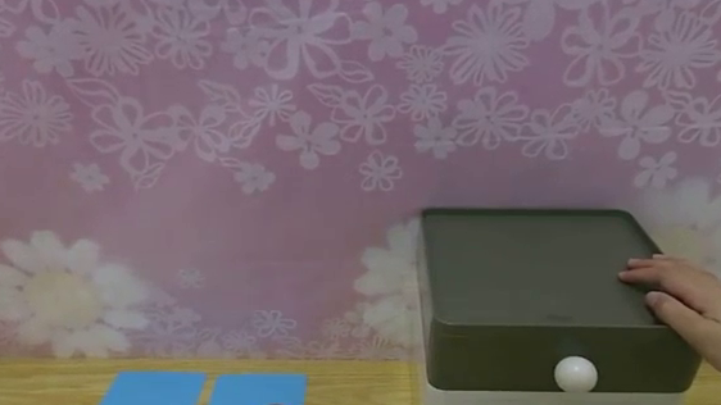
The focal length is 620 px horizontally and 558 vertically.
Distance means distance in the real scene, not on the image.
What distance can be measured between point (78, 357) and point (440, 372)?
461mm

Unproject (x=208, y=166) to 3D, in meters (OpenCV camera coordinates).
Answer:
(-0.135, -0.033, 0.561)

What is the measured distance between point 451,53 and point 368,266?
0.240 meters

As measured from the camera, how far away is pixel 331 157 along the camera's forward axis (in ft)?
1.827

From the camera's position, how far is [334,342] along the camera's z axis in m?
0.676

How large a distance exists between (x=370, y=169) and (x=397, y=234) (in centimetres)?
8.3

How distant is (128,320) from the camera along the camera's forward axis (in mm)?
659

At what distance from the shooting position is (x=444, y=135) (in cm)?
54.9

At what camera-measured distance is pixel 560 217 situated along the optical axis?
59.8 centimetres

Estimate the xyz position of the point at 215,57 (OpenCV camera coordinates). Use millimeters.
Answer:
(-116, -126, 518)

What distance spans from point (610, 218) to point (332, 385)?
34.3 centimetres

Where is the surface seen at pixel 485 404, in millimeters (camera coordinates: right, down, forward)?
(97, 174, 458)

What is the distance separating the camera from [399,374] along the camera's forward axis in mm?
659

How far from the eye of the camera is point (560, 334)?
16.49 inches

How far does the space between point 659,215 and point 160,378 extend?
1.806 feet

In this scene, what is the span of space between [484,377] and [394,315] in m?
0.229

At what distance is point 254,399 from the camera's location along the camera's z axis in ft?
2.053

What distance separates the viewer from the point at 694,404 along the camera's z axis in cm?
60.9
